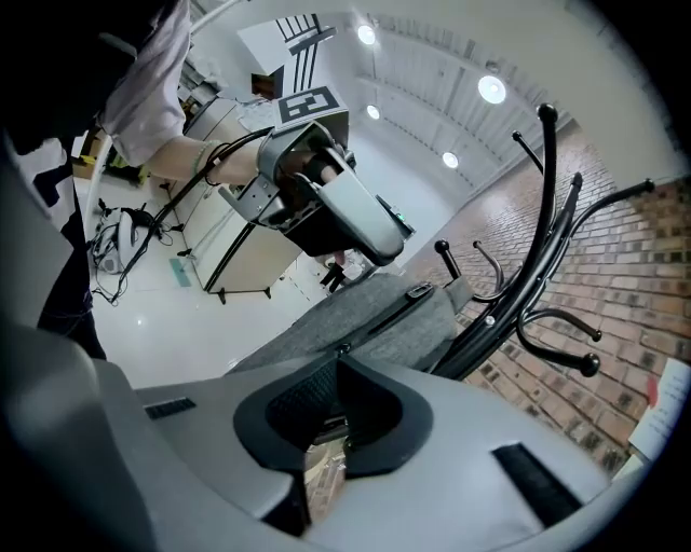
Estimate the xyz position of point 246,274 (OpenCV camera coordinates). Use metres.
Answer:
(-0.999, 0.005, 1.567)

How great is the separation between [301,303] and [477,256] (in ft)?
8.233

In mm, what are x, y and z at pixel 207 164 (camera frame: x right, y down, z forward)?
(-169, -138, 147)

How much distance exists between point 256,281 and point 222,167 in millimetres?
1889

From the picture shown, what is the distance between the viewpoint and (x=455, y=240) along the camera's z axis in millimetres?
2376

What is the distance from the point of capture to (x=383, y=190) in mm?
4974

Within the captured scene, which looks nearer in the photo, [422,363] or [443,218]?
[422,363]

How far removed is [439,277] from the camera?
69.88 inches

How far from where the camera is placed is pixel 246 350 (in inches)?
48.38

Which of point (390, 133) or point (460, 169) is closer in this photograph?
point (460, 169)

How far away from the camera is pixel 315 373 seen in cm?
8.2

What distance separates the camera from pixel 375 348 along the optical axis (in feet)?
0.389

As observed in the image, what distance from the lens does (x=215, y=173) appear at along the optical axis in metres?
0.157

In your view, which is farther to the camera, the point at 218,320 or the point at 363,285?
the point at 218,320

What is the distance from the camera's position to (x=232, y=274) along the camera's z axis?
1.395m

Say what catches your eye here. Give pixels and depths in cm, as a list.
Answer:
- zip [394,307]: 13.7 cm

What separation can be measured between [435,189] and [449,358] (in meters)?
6.036

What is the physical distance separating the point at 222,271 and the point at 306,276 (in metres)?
2.493
